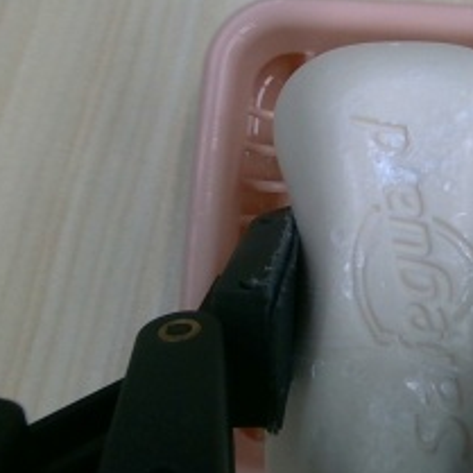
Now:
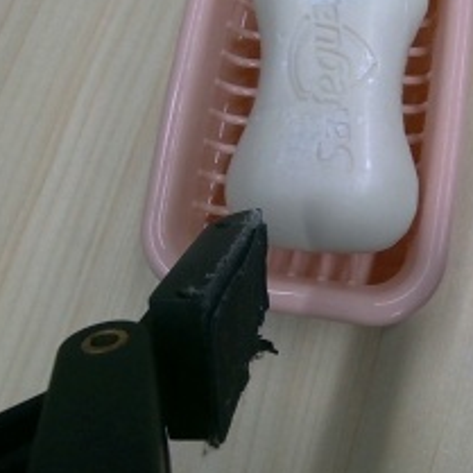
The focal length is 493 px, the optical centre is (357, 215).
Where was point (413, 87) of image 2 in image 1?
out of view
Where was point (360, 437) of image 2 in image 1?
out of view
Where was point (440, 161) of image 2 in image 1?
out of view
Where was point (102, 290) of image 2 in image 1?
hidden
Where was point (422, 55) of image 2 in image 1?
out of view
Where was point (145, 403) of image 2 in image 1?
on the gripper
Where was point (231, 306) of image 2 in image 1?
on the gripper
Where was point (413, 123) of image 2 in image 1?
out of view
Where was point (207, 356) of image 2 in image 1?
on the gripper
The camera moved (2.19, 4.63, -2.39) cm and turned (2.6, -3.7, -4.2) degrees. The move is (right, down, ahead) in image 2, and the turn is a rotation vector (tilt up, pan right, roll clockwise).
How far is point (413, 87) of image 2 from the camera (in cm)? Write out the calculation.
Same point in image 1: out of view, so can't triangulate
Depth ≈ 15.3 cm
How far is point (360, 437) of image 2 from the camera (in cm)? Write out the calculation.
Same point in image 1: out of view, so can't triangulate
Depth ≈ 15.6 cm
